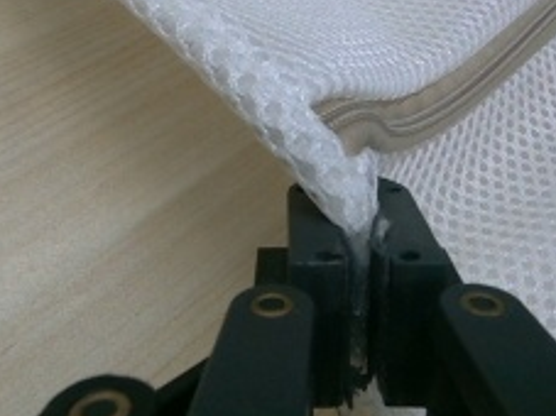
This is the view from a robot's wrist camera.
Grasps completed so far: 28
If you stretched a string from the surface at (495, 353) straight to the beige zipper at pixel (466, 94), how long would it be, in centimetres?
Roughly 10cm in a straight line.
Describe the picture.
A black gripper pinches the corner of a white mesh item with a beige zipper, above a light wood-look surface.
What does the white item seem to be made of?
It seems to be made of mesh fabric.
The beige zipper at pixel (466, 94) or the surface at (329, 250), which one's closer?
The surface at (329, 250) is nearer.
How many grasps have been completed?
28 grasps have been completed.
Between the surface at (412, 243) and the surface at (108, 209), how far is it, in centimetres?
Somewhere around 8cm.
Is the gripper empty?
No, it is pinching some white mesh fabric.
Range to the surface at (108, 209), in centimetres?
I'd say 13cm.
